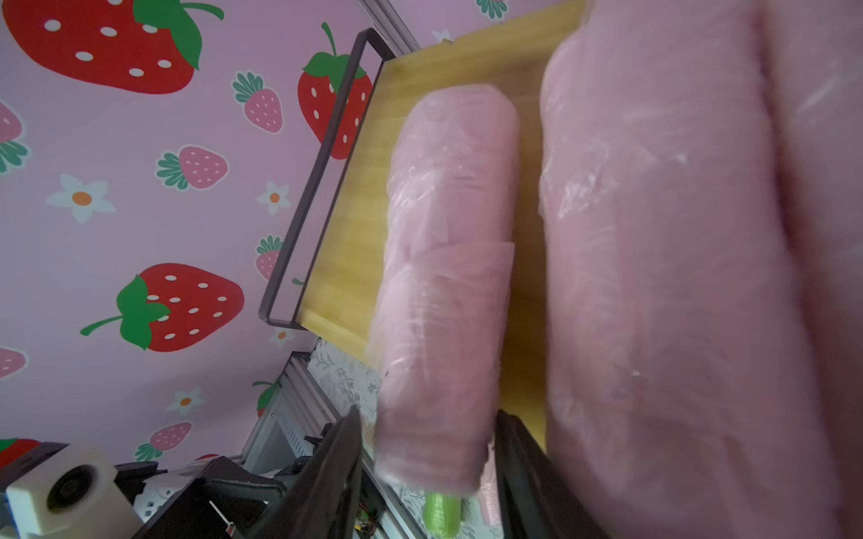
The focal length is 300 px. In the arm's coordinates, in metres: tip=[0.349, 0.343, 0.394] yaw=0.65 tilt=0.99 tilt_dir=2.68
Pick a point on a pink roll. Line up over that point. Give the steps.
Pink roll: at (448, 260)
Where the gripper would land: (427, 436)
Offset right in the image ≈ 0.010 m
Offset up in the image ≈ 0.054 m
Image right, in the arm's axes = (cos(yaw), sin(yaw)) = (cos(0.65), sin(0.65)) = (0.796, 0.605)
Image up, in the arm's axes = (-sin(yaw), cos(yaw)) = (-0.605, 0.796)
Move = offset right × image right + offset up × image up = 0.010 × (0.796, 0.605) + 0.054 × (-0.605, 0.796) = (-0.025, 0.049) m
New position = tip + move = (0.349, 0.343) + (-0.025, 0.049) = (0.324, 0.392) m
Distance to move = √((-0.025)² + 0.049²) = 0.055 m
Lined up to begin with (within 0.02 m)? 0.055 ≥ 0.02, so no
